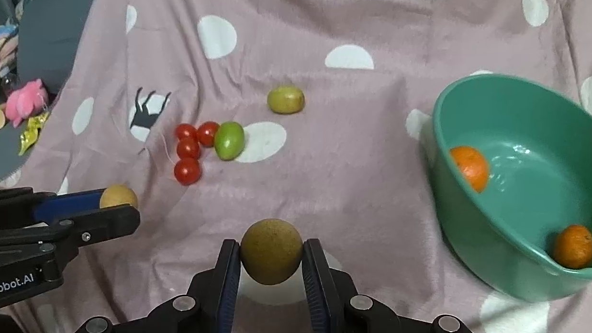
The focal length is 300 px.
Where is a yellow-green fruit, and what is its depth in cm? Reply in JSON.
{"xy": [271, 246], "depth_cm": 11.0}
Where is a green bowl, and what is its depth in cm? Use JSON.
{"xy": [507, 121], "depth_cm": 22.2}
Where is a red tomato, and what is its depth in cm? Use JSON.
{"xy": [188, 168], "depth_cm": 29.3}
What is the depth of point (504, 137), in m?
0.229
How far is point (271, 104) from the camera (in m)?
0.356
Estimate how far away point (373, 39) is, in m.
0.374
